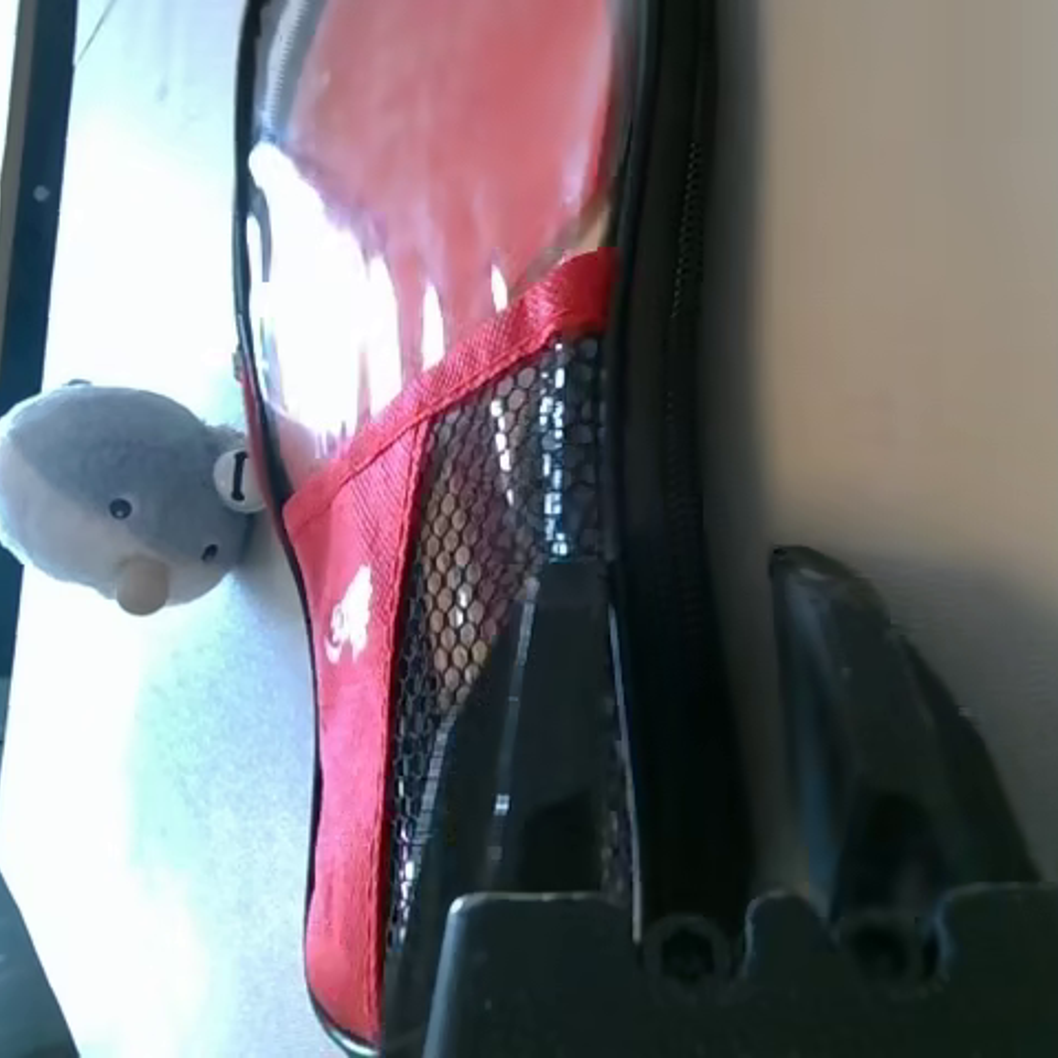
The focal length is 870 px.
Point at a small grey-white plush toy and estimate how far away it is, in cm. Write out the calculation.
Position in the image: (104, 497)
Opposite edges: (77, 582), (163, 394)
Apparent size = √((163 − 77)² + (582 − 394)²) = 207 px
Real size ≈ 6.8 cm
Depth = focal length × real size / apparent size = 870 × 6.8 / 207 = 28.6 cm
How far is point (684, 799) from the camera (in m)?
0.12
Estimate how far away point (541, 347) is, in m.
0.13
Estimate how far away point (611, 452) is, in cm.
12.2
